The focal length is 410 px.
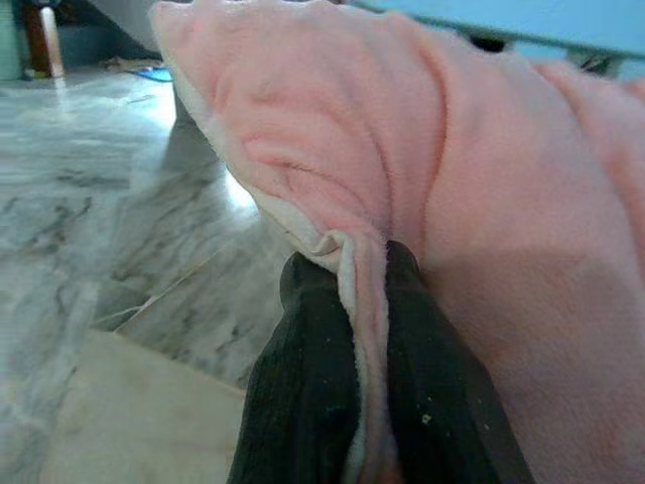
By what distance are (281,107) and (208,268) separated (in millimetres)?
729

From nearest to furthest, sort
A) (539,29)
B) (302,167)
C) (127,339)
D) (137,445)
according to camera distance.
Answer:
(302,167) < (539,29) < (137,445) < (127,339)

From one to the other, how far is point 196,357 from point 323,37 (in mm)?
568

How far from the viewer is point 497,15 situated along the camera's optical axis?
0.974 ft

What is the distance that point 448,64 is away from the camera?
0.106 metres

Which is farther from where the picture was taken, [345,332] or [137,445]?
[137,445]

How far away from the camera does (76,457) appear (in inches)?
17.85

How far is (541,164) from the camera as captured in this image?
0.309 feet

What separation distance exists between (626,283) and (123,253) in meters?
0.844

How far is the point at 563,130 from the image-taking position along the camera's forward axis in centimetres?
10.2

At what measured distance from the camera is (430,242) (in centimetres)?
9.5

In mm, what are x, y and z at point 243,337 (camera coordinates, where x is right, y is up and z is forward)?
(-132, -147, 643)

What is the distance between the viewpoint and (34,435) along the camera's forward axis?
1.537ft

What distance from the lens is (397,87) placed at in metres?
0.100

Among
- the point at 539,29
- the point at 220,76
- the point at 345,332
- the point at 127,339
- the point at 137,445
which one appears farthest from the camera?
the point at 127,339

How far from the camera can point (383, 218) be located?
0.089m

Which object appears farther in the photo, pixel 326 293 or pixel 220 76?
pixel 220 76

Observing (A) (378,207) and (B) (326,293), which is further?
(A) (378,207)

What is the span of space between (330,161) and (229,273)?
0.725 meters

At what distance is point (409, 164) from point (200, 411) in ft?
1.687

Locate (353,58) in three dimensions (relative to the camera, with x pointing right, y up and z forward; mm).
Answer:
(6, 46, 102)

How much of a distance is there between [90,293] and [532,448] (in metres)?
0.751

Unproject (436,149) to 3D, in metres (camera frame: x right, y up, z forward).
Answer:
(0.027, 0.023, 0.100)
